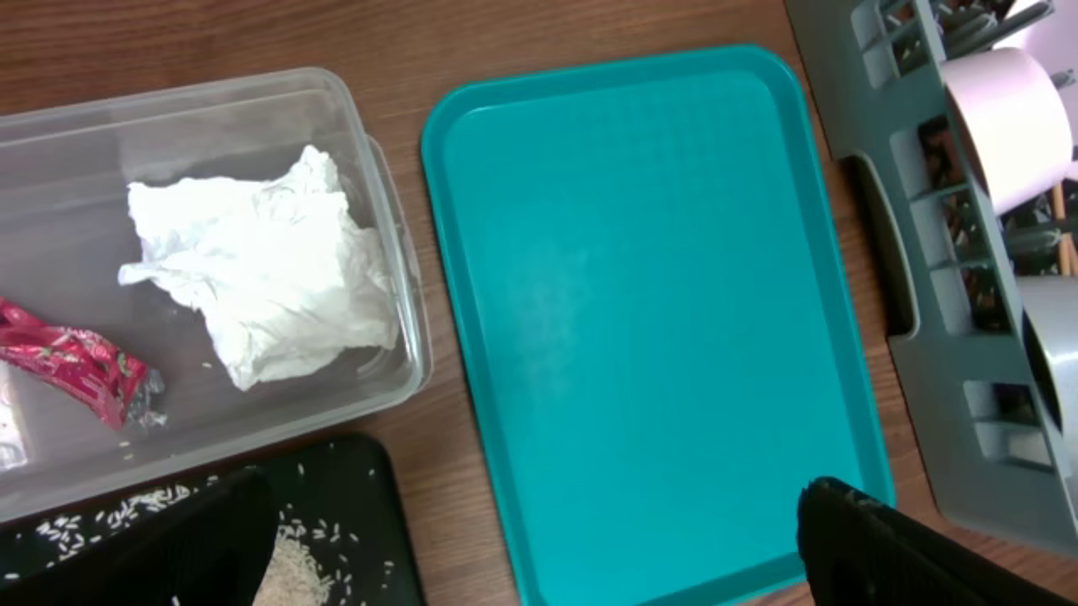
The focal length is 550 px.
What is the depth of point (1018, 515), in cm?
38.1
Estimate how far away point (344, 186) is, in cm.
35.9
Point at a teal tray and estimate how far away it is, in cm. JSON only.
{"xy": [661, 345], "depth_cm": 41.7}
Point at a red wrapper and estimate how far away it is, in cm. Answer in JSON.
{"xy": [69, 356], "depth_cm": 32.3}
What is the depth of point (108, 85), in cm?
36.7
